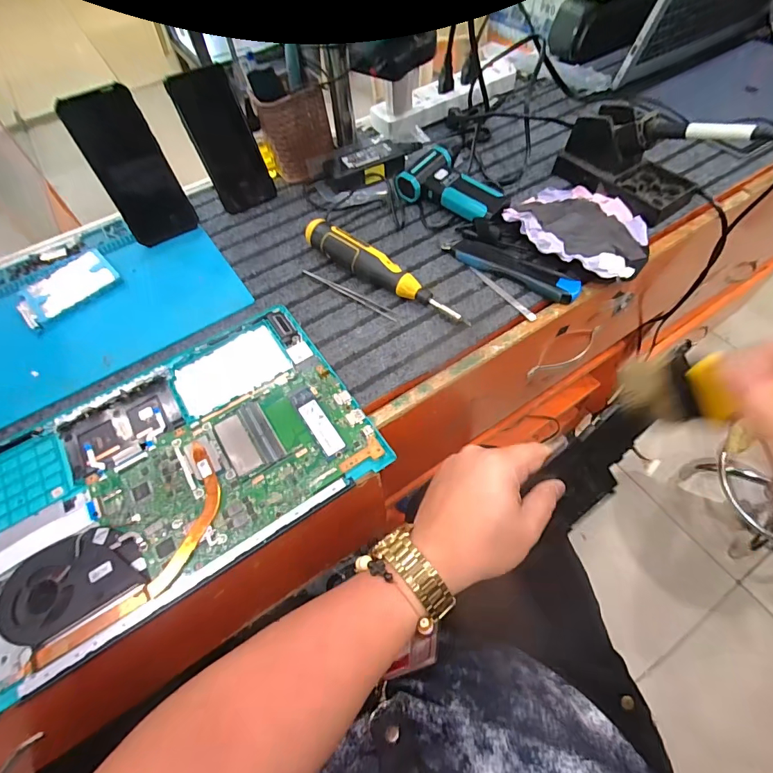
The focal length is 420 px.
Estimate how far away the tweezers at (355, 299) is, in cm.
48.3
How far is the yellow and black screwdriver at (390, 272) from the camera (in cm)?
47.3
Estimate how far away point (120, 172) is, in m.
0.501
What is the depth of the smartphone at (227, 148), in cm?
54.0
